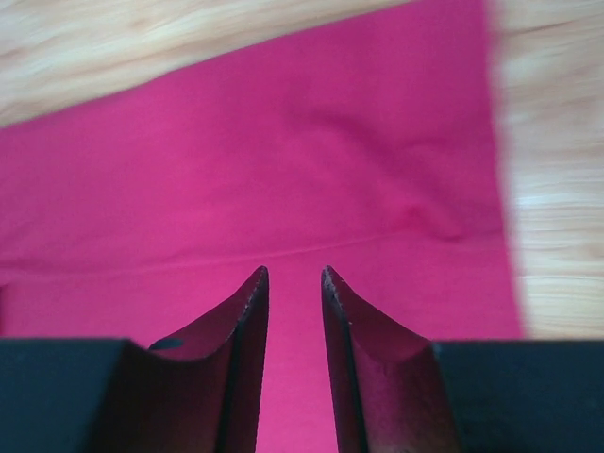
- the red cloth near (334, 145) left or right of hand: right
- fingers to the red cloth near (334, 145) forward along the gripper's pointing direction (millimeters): 90
